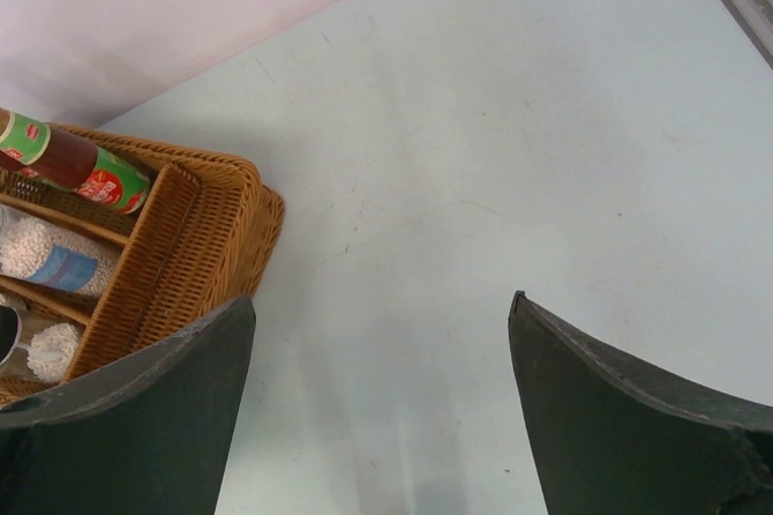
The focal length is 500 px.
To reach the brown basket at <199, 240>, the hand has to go left.
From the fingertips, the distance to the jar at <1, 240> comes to 43.1 cm.
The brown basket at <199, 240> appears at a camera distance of 52.0 cm.
